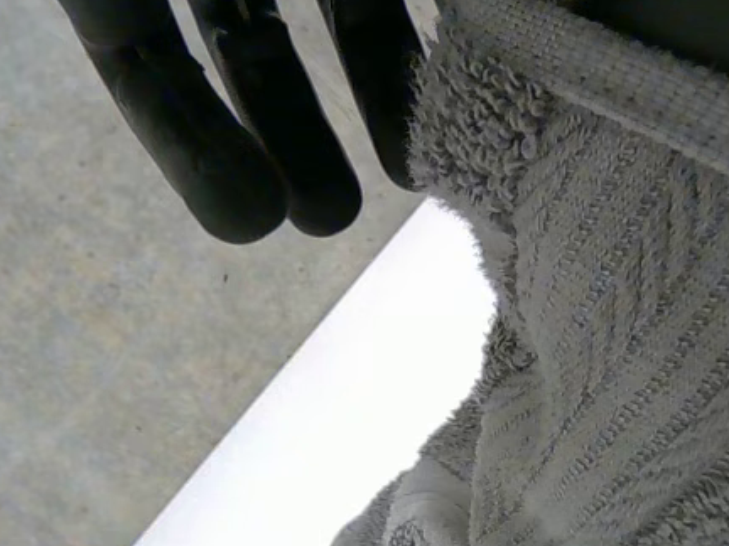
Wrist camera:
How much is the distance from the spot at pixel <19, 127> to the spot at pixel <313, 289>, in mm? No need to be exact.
293 millimetres.
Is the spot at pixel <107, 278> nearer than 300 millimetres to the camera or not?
No.
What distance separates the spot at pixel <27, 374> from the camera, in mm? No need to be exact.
609 millimetres.
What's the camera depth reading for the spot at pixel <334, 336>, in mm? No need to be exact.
616 millimetres.
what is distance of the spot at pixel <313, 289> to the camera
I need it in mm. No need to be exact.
671 millimetres.
